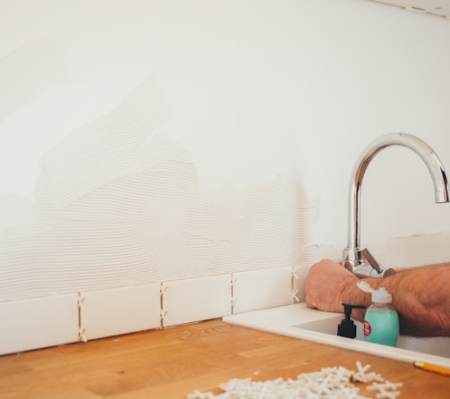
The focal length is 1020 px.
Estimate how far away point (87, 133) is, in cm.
198.6
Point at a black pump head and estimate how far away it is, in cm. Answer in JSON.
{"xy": [348, 322], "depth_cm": 208.3}
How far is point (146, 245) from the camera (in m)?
2.075
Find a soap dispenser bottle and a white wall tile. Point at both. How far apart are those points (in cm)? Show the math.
Soap dispenser bottle: pixel (380, 318), depth ≈ 202.4 cm
White wall tile: pixel (120, 310), depth ≈ 202.1 cm
Offset across the image ≈ 51.9 cm
Depth offset = 202.4 − 202.1 = 0.3 cm
Distance = √(offset across the image² + depth offset²) = √(51.9² + 0.3²) = 51.9 cm
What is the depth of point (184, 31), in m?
2.134
